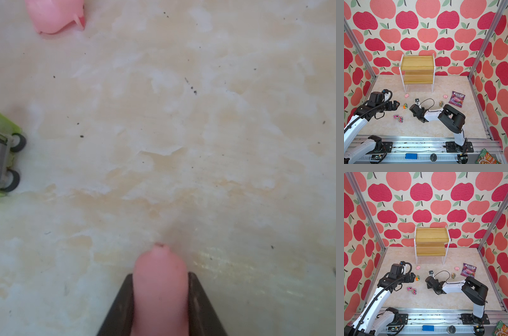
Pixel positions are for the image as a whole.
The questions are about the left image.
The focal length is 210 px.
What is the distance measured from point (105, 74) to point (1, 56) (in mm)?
87

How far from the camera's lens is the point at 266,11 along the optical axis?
0.521 feet

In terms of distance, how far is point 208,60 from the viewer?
14.8 cm

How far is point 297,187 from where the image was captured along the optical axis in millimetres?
120

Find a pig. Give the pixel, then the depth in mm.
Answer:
[158,311], 78 mm

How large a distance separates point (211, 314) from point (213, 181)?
6.5 centimetres

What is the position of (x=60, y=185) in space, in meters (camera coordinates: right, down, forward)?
(-0.064, 0.010, 0.125)

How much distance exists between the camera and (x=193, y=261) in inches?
4.36

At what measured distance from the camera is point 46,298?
10.8 cm

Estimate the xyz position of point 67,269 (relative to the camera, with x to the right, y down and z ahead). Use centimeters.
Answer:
(-5.3, 5.0, 11.1)

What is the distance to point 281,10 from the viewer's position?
15.9 cm

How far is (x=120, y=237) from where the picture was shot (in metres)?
0.115

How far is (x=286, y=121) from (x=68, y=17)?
162 millimetres

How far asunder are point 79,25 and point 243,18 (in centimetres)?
12.4

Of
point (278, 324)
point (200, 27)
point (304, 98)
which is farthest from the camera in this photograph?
point (200, 27)

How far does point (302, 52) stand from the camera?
0.482 ft

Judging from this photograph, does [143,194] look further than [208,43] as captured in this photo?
No

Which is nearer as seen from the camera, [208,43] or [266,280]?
[266,280]
